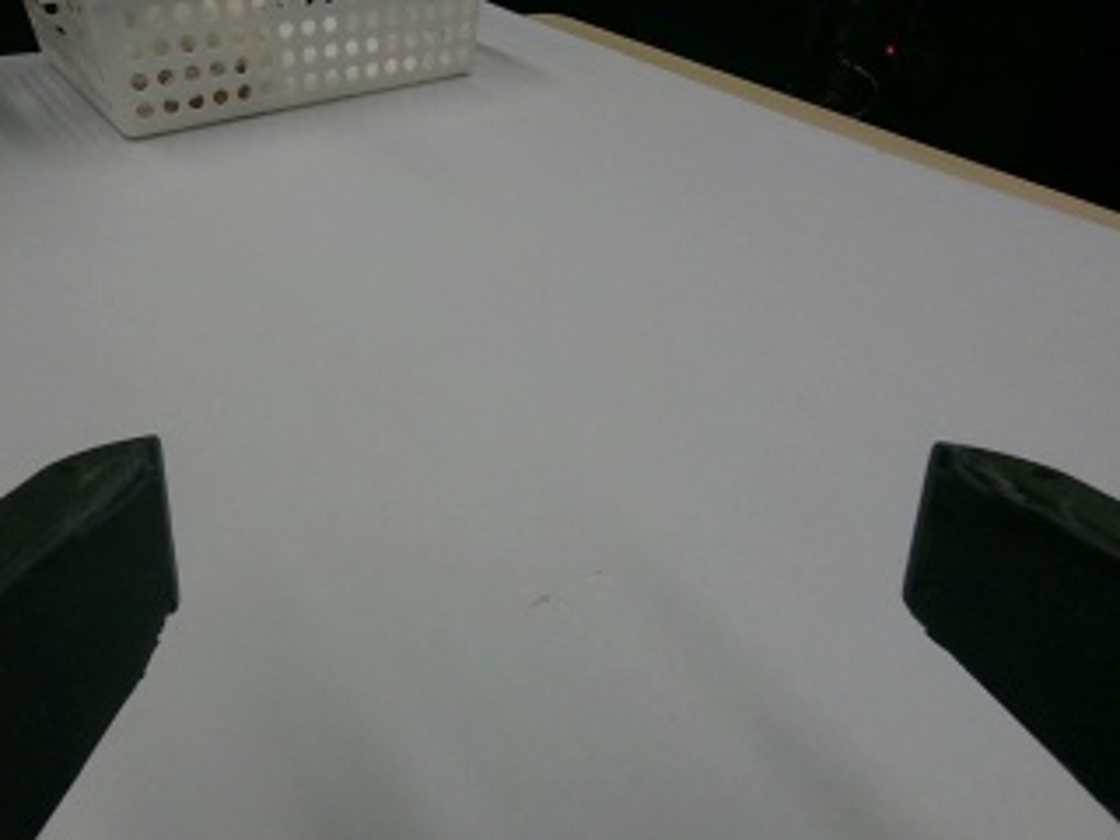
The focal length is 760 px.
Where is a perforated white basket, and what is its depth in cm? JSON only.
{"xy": [260, 54], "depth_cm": 41.5}
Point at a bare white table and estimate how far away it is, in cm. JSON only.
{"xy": [575, 351], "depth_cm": 28.4}
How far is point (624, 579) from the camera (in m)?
0.206
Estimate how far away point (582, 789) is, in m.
0.163
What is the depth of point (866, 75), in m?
1.298
